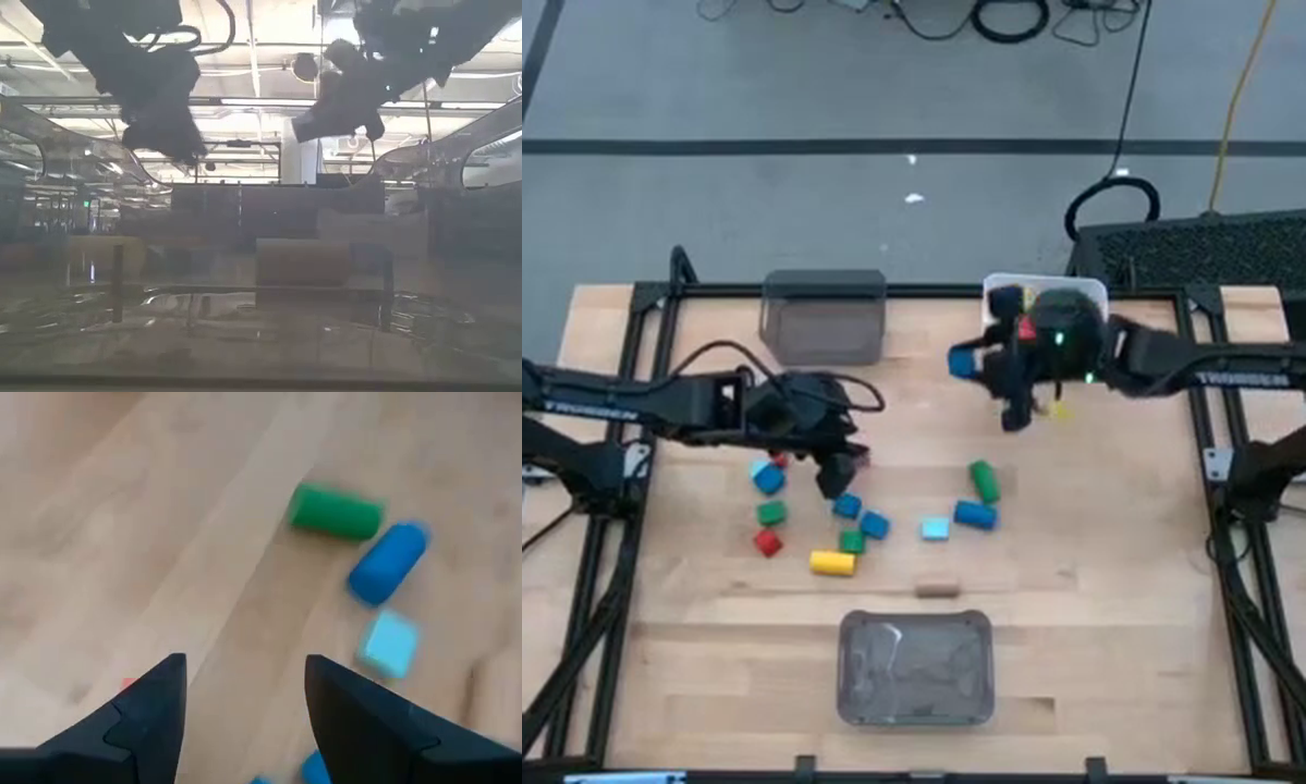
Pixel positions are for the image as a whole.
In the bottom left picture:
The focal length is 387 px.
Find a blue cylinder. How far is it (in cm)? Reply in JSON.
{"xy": [387, 563], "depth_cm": 25.3}
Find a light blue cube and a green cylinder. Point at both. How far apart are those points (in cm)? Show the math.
Light blue cube: at (389, 644), depth ≈ 24.2 cm
Green cylinder: at (335, 513), depth ≈ 26.5 cm
Difference in the image plane ≈ 9.1 cm
Depth difference = 26.5 - 24.2 = 2.3 cm
Straight-line distance = sqrt(difference in the image plane^2 + depth difference^2) = sqrt(9.1^2 + 2.3^2) = 9.4 cm
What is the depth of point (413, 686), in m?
0.255
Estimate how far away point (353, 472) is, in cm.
31.7
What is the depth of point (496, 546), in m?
0.320
